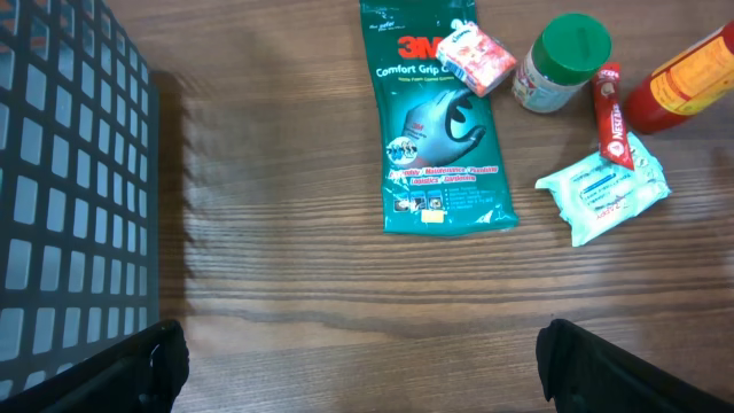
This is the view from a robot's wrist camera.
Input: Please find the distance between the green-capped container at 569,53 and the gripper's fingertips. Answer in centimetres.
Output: About 36.1 cm from the green-capped container at 569,53.
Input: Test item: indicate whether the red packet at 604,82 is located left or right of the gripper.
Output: It's right for the red packet at 604,82.
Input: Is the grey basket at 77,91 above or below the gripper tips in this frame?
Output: The grey basket at 77,91 appears above the gripper tips in the frame.
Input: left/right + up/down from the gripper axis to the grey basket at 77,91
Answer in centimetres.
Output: Shift 21.3 cm to the left and 2.9 cm up.
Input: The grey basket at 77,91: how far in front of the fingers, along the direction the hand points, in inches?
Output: Approximately 8.2 in.
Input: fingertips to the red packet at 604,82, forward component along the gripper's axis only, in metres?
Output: The red packet at 604,82: 0.358 m.
